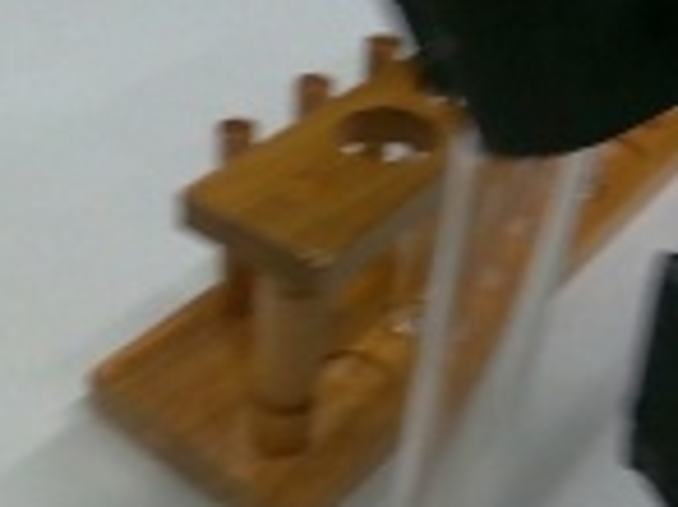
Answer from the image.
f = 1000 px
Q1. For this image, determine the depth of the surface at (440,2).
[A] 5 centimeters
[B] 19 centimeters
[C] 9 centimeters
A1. C

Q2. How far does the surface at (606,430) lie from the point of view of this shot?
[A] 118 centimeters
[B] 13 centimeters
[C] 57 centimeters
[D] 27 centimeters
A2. D

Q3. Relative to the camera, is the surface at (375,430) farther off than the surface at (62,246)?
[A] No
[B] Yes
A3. A

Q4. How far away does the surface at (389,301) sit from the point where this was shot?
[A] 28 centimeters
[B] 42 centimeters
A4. A

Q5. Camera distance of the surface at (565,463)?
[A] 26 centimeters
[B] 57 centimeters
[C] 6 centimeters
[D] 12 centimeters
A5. A

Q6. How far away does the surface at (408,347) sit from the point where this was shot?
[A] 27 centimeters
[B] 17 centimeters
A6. A

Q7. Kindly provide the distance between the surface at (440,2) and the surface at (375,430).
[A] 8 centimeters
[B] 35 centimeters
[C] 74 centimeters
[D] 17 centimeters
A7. D

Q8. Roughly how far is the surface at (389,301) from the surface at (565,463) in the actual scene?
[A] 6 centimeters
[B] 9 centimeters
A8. A

